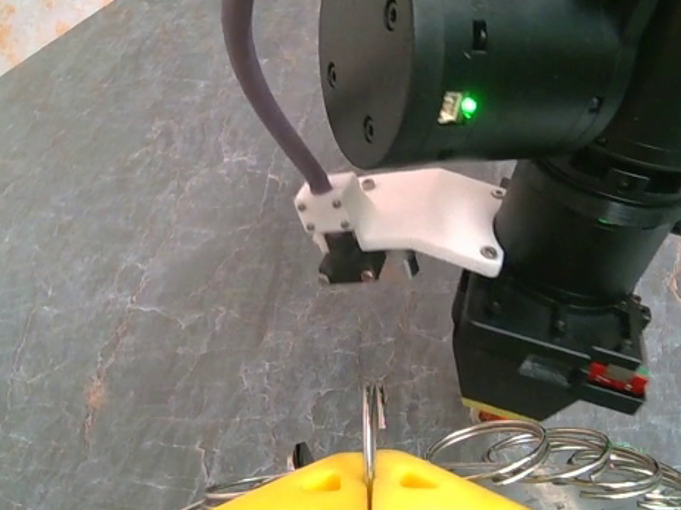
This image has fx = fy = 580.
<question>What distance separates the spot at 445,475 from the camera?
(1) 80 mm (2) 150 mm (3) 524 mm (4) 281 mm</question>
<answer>(1) 80 mm</answer>
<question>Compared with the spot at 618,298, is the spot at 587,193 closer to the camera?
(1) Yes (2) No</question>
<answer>(1) Yes</answer>
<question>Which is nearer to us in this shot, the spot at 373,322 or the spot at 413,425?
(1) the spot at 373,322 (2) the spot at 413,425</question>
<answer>(2) the spot at 413,425</answer>
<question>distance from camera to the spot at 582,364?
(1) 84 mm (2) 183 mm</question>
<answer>(2) 183 mm</answer>
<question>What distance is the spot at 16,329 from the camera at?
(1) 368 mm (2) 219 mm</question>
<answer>(1) 368 mm</answer>
